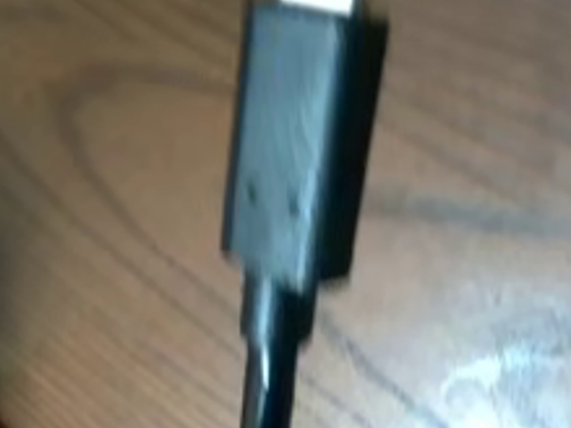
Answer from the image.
1. distance from pixel 376,165 to pixel 303,176 in cm? Round it.
Approximately 20 centimeters
2. What is the depth value of pixel 303,176 in cm? Round it.
Approximately 7 centimeters
3. How far is pixel 170,50 from me, looking through this camera in cm? Round it.
Approximately 31 centimeters
4. Given pixel 149,152 and pixel 488,22, return the one closer to the camera.
Pixel 488,22
